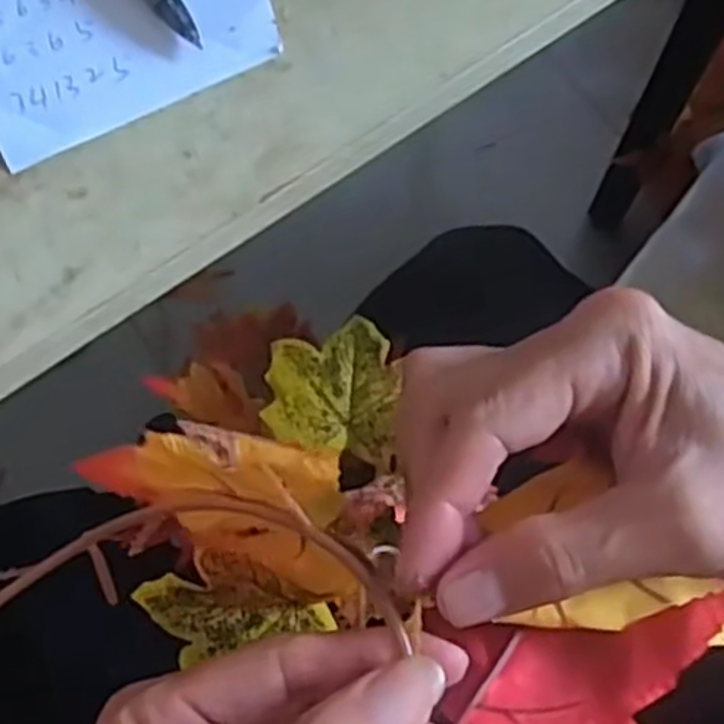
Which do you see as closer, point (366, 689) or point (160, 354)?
point (366, 689)

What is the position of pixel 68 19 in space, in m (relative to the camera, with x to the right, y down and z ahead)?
(-0.094, -0.110, 0.294)

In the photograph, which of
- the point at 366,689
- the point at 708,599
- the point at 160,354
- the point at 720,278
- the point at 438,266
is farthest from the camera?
the point at 160,354

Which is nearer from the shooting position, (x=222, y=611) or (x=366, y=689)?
(x=366, y=689)

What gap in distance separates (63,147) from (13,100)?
0.022 meters

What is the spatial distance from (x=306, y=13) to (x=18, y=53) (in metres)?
0.092

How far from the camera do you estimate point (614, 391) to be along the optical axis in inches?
9.27

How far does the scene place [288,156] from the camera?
0.917 ft

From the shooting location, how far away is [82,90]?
286 mm

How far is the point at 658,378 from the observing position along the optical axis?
9.13 inches

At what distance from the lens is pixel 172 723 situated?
0.233 metres

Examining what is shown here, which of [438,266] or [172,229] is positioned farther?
[438,266]

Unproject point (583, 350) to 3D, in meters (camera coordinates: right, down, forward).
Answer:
(0.055, -0.003, 0.234)

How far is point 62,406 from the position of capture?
106.5 cm

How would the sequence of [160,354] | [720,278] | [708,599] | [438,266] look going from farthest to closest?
[160,354] > [720,278] > [438,266] > [708,599]

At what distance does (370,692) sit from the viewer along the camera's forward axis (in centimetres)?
22.0

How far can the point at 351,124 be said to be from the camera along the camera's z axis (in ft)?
0.928

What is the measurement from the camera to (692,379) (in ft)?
0.758

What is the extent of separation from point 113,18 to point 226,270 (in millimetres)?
830

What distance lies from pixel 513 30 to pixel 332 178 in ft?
0.250

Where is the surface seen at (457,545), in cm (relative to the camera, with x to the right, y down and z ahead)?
(2.4, 4.6, 23.5)

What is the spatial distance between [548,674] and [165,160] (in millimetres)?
185

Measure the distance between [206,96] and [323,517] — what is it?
13.6 cm
